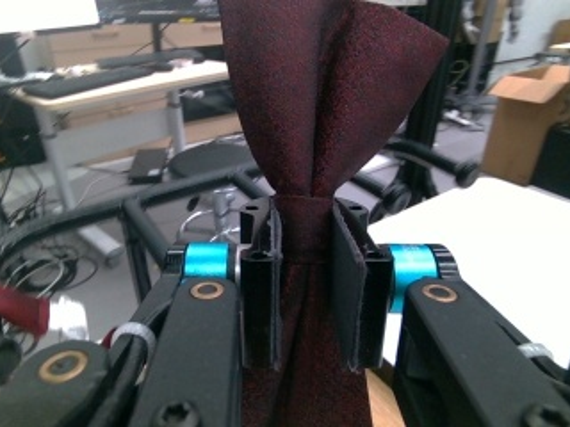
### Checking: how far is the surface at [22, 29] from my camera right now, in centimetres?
120.6

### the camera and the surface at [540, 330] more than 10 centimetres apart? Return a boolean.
true

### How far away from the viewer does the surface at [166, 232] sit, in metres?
1.637

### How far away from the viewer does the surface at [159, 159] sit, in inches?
89.1

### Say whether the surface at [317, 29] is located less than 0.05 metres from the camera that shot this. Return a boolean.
false

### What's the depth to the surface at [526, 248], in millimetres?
457

